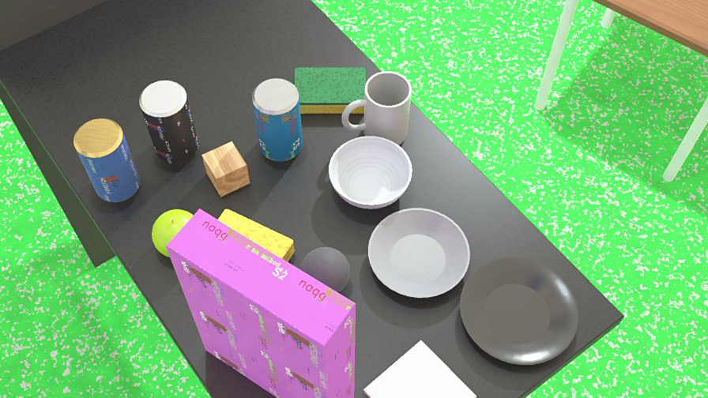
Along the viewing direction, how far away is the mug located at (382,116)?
~1.2 m.
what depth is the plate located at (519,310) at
~1.1 m.
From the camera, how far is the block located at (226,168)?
~1.2 m.
